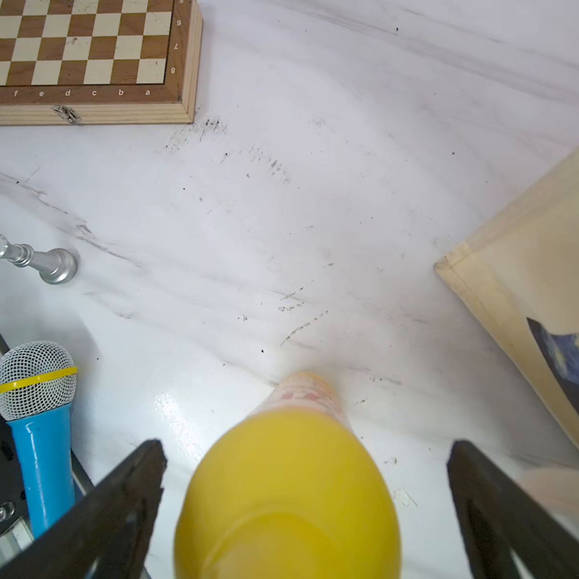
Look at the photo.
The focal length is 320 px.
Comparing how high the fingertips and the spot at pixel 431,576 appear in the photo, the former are higher.
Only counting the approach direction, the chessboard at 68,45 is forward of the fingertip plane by 0.31 m.
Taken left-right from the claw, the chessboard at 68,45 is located 0.23 m left.
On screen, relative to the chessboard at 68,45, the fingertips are lower.
